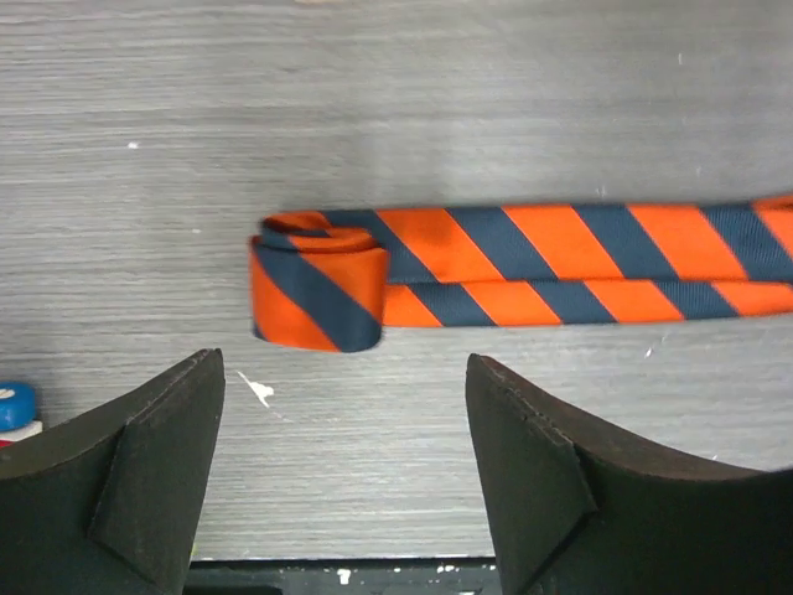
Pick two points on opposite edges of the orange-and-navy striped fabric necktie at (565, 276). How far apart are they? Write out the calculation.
Actual size ≈ 5.5 cm
Endpoints: (562, 204), (567, 322)
Size in the image = √((567 − 562)² + (322 − 204)²) = 118 px
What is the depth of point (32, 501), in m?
0.061
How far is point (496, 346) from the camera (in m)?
0.260
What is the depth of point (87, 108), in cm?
23.1
